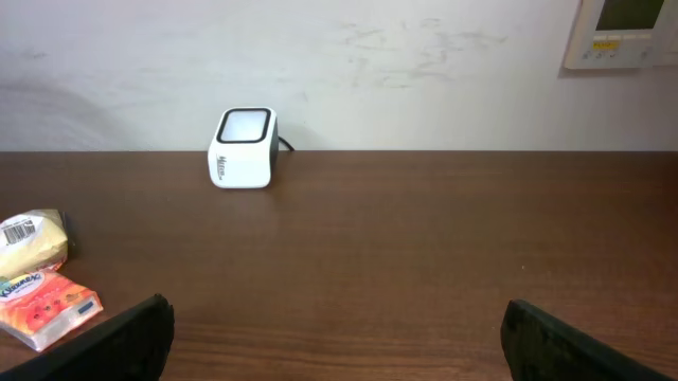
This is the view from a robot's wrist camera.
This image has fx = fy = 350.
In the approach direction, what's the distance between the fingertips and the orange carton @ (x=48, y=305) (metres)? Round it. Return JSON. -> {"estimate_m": 0.15}
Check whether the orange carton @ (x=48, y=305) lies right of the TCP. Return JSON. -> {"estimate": false}
